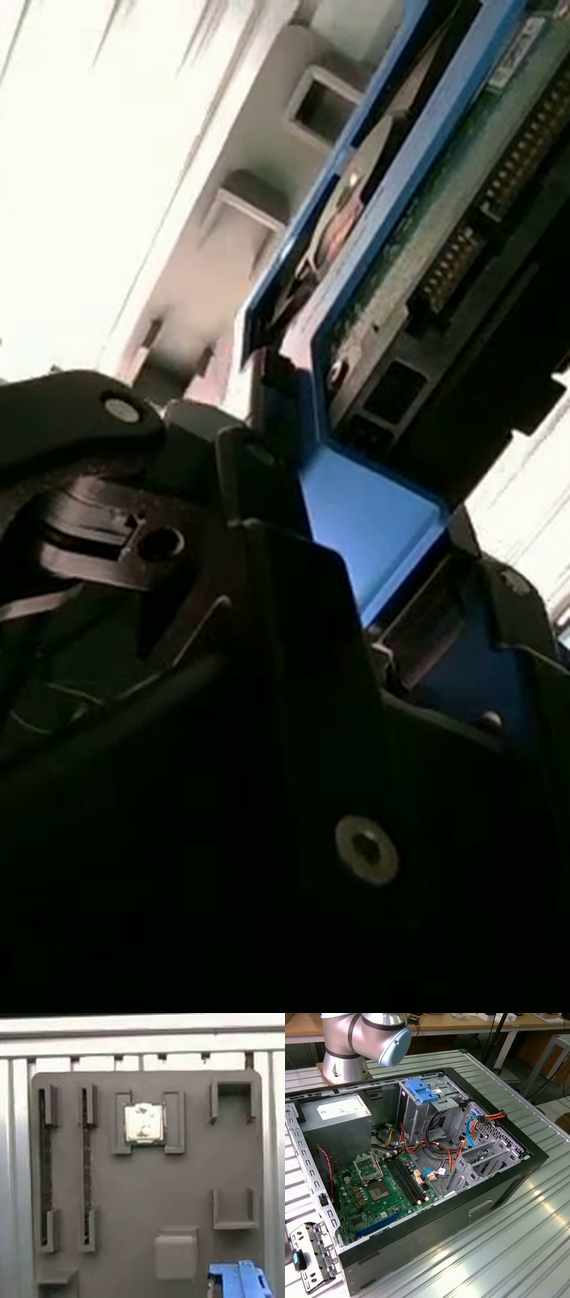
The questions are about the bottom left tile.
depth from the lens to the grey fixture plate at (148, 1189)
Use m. 0.477 meters
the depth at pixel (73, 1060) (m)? 0.503 meters
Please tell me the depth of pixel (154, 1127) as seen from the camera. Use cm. 46.7 centimeters
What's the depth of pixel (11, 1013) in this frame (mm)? 1373 millimeters
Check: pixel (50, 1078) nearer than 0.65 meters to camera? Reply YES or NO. YES
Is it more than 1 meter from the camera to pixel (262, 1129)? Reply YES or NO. NO
